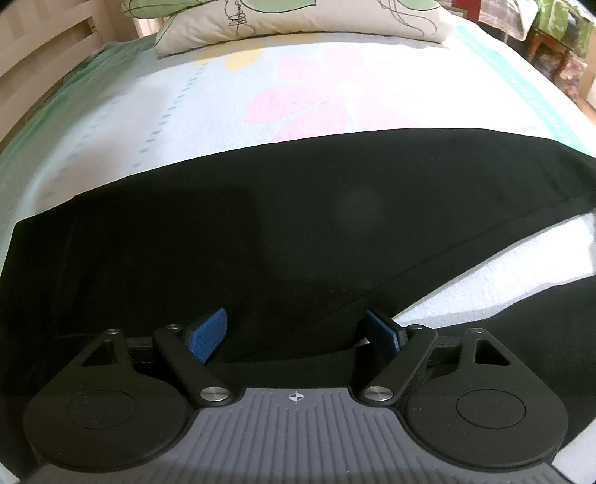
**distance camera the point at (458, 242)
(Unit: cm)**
16.1 centimetres

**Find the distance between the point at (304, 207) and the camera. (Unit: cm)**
18.0 centimetres

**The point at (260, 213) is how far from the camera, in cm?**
18.0 centimetres

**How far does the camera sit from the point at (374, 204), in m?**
0.179 metres

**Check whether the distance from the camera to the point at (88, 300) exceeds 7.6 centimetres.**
yes

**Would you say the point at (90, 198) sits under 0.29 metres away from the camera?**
yes

